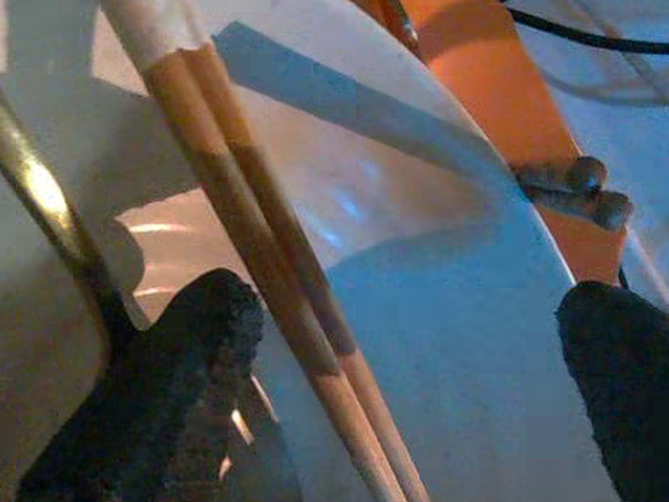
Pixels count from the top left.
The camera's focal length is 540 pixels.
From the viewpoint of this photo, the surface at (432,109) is 13.3cm away.
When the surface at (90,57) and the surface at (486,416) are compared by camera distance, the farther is the surface at (486,416).
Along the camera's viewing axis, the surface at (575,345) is 9.3cm out.
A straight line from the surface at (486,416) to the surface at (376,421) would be 6.2cm long.
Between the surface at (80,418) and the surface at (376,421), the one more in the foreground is the surface at (80,418).
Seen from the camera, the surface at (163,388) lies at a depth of 6.7cm.
